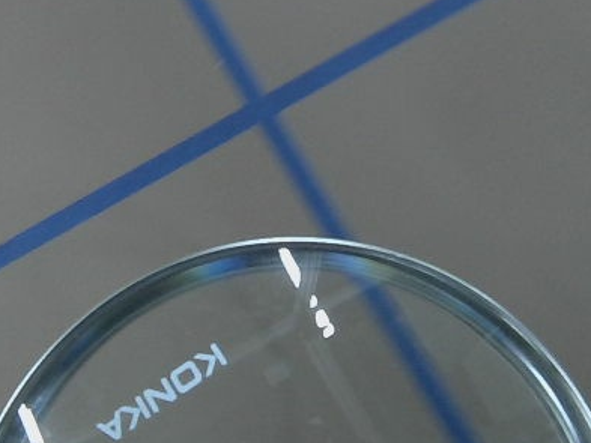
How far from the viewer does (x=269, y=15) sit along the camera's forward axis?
0.314 metres

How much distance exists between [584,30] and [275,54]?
133mm

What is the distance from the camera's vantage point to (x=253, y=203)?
30.9cm

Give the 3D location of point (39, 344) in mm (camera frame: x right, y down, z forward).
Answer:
(-116, 56, 309)

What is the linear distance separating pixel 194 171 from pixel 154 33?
6.6 cm

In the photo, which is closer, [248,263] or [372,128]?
[248,263]

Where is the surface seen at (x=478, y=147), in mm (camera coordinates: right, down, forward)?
(79, -32, 307)

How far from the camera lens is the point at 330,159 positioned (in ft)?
1.013

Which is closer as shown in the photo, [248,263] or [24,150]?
[248,263]

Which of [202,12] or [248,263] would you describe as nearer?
[248,263]

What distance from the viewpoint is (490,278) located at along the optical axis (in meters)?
0.304

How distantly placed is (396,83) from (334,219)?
65mm

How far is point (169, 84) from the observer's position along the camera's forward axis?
313 mm

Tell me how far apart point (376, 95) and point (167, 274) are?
0.139m

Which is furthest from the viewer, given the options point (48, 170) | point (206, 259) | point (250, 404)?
point (48, 170)

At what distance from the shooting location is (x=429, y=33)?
31.1 centimetres

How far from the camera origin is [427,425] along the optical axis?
29.6 centimetres

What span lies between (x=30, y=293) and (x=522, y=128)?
22.9cm

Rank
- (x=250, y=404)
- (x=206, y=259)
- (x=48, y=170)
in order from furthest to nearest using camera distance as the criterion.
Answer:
(x=48, y=170) > (x=250, y=404) > (x=206, y=259)

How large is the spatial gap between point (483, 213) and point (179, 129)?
0.138 metres

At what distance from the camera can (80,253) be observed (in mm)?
310

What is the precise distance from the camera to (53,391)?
207mm

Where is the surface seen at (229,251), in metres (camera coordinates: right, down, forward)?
(-0.021, 0.010, 0.224)
